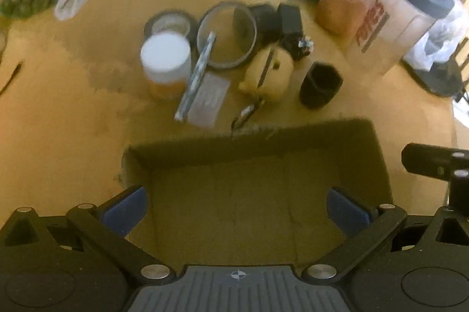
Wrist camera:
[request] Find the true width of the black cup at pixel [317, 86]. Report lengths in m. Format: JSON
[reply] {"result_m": 0.040}
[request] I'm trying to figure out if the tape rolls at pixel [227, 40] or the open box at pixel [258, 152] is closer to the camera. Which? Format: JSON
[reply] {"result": "open box"}
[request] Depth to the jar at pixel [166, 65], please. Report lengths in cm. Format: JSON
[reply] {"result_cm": 27.5}
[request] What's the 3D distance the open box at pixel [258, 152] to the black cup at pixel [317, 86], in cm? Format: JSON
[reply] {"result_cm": 11.5}
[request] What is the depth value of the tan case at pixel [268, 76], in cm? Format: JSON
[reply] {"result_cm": 31.0}
